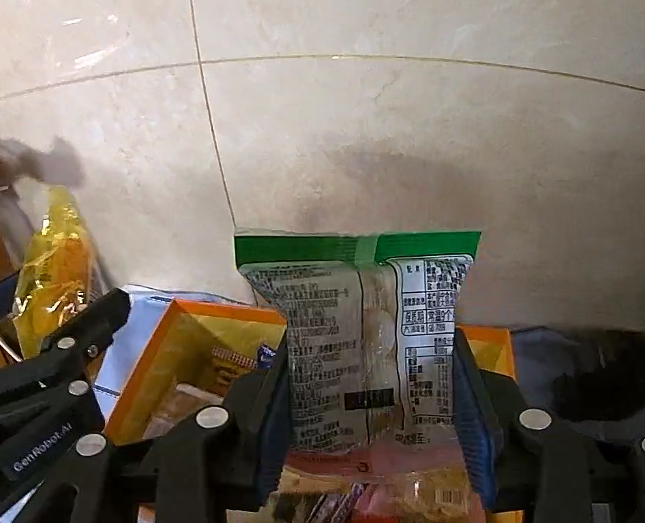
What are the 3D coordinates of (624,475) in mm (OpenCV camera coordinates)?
(56, 43, 58)

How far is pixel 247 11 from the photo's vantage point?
0.992 ft

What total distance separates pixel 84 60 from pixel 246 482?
47.6cm

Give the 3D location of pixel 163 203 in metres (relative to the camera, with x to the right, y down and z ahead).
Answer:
(-0.193, -0.067, 0.482)

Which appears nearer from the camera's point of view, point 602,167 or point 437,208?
point 602,167

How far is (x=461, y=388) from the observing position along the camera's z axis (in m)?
0.098

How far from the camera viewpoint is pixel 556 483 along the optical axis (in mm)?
57

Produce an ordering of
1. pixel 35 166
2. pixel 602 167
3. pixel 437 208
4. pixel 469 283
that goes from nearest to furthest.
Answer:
pixel 602 167
pixel 437 208
pixel 469 283
pixel 35 166

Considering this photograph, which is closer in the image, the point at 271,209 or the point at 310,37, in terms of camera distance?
the point at 310,37

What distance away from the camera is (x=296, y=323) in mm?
107

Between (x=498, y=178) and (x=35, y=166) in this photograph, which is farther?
(x=35, y=166)

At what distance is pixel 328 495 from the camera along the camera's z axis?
12.45 inches

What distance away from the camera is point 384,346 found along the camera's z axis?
108 millimetres

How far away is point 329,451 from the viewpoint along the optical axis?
4.17 inches

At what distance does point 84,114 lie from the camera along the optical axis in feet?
1.398

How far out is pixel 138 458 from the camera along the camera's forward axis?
0.250 feet

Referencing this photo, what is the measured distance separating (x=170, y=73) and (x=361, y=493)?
416mm

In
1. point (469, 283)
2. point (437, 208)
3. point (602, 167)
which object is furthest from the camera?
point (469, 283)

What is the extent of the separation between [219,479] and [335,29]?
31.6 centimetres

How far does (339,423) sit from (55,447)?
9.4 centimetres

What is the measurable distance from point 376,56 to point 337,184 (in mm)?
131

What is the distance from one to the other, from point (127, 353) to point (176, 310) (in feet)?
0.546

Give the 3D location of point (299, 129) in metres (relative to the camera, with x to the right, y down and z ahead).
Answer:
(-0.022, -0.118, 0.366)
